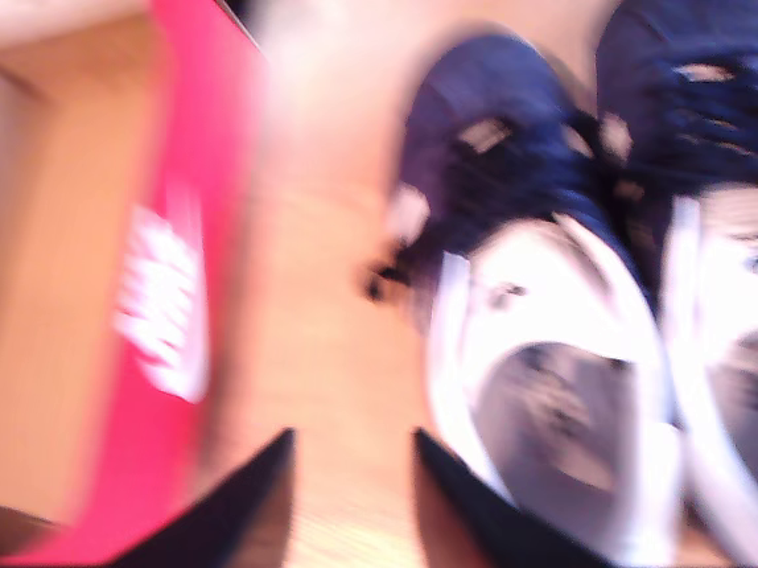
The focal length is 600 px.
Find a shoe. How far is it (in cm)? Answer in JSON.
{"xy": [551, 399], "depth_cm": 22.6}
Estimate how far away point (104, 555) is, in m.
0.29
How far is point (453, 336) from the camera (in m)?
0.24
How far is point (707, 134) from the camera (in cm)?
21.3
